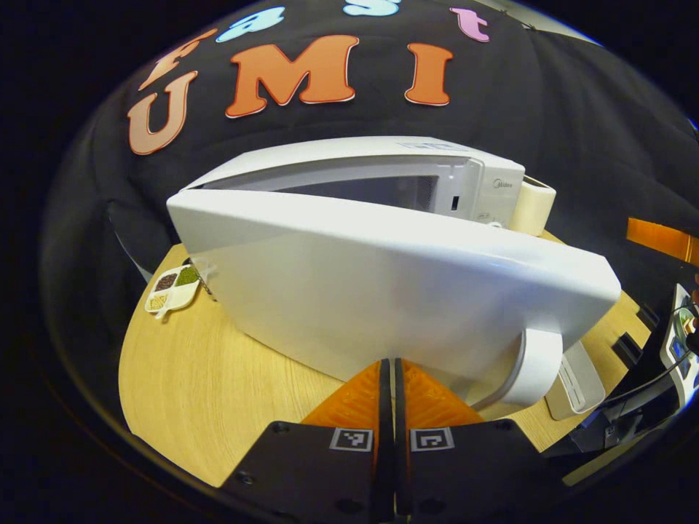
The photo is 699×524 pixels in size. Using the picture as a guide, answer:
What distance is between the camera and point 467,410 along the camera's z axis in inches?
2.90

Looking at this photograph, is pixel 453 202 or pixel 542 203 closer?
pixel 453 202

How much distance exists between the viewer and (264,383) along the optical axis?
256 millimetres

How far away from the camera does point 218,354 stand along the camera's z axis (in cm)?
29.0

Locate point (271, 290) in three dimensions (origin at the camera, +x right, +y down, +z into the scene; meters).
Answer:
(-0.055, 0.022, 0.156)

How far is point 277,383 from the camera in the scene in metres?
0.256

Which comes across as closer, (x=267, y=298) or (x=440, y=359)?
(x=440, y=359)

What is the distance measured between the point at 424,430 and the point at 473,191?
258mm

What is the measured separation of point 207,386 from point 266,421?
0.360 ft

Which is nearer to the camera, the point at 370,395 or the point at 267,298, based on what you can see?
the point at 370,395

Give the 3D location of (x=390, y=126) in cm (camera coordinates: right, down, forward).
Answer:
(9.9, -43.6, 55.0)

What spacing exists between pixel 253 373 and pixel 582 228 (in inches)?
40.82

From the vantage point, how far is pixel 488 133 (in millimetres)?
572

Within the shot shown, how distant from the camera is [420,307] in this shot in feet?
0.328

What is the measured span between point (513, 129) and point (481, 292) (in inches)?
35.66

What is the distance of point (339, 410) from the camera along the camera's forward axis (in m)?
0.086

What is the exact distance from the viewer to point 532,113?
0.495m

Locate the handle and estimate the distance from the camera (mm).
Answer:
(533, 368), 66 mm
